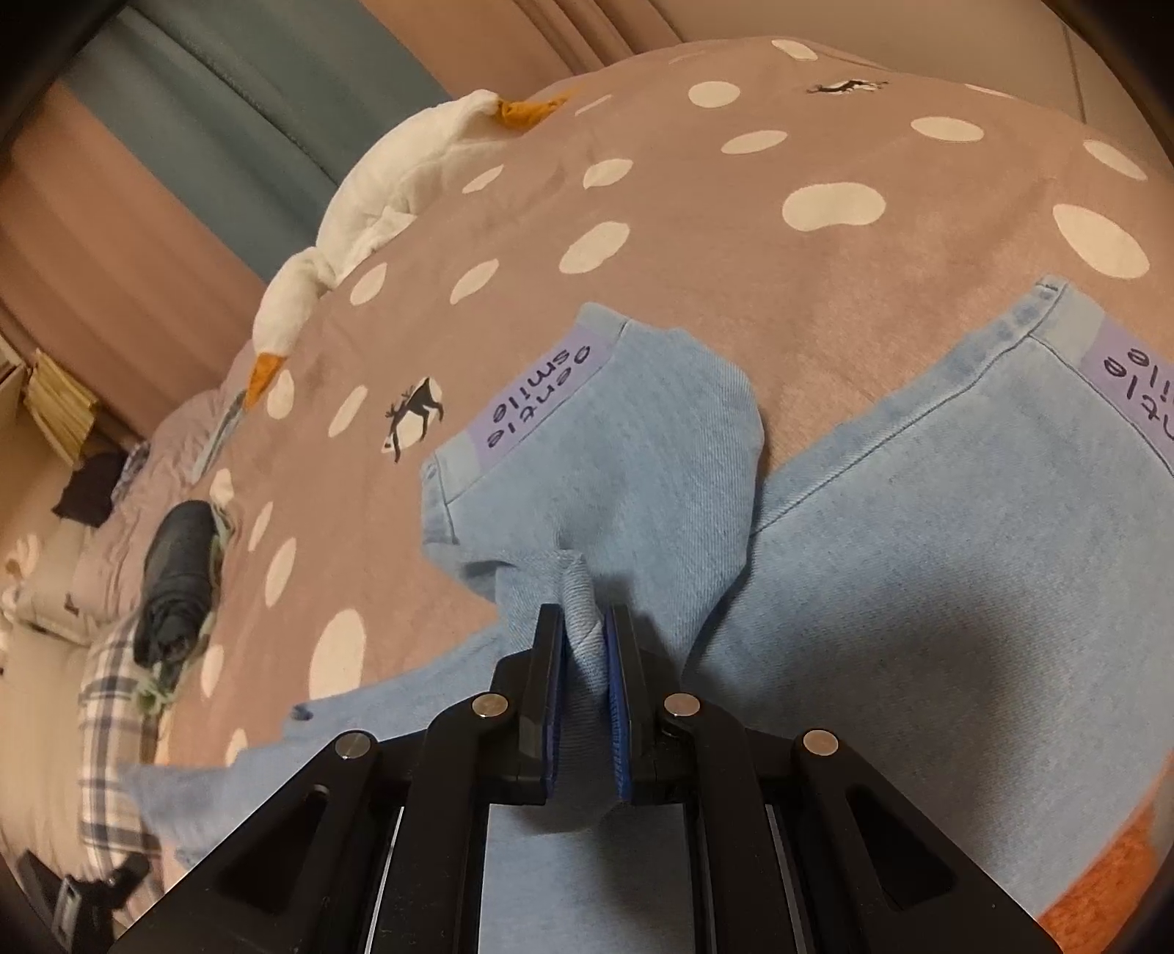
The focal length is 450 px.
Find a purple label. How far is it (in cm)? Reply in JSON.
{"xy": [560, 372], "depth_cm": 23.2}
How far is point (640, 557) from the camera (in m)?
0.145
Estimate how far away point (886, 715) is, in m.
0.086
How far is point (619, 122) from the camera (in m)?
0.411
